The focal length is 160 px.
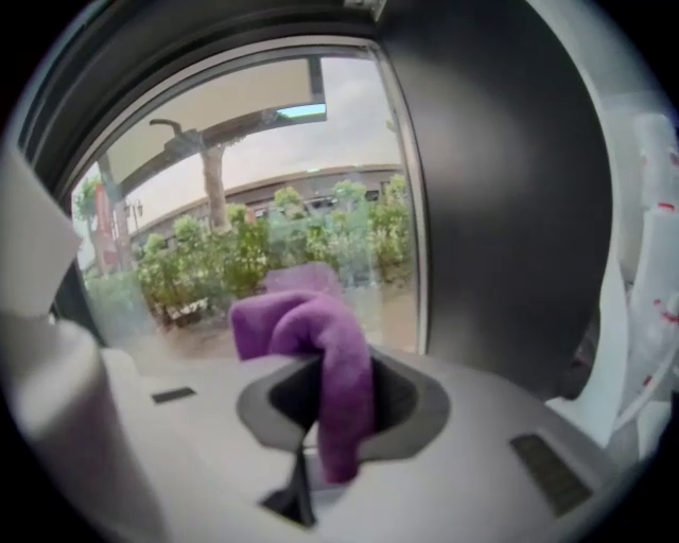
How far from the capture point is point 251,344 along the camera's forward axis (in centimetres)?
10.1

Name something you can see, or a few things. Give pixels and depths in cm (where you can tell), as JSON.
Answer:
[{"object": "glass", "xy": [264, 202]}, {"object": "cloth", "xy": [318, 334], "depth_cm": 9.0}]

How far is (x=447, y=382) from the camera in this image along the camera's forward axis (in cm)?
5.1

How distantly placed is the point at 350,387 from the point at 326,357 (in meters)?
0.022

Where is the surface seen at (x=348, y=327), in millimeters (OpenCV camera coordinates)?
(4, 35, 92)

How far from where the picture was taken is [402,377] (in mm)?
61

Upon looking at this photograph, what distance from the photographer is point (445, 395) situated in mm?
44

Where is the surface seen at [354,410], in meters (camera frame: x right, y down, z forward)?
(0.007, 0.081, 0.074)

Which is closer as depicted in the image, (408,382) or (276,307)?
(408,382)

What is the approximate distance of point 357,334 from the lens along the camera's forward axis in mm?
90

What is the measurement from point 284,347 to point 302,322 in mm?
21

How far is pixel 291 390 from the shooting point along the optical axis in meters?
0.064

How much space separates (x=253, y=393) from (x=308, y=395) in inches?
1.66

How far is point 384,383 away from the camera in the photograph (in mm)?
74

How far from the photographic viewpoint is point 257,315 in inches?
4.09

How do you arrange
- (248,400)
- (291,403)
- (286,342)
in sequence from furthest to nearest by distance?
(286,342), (291,403), (248,400)

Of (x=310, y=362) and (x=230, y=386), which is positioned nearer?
(x=230, y=386)
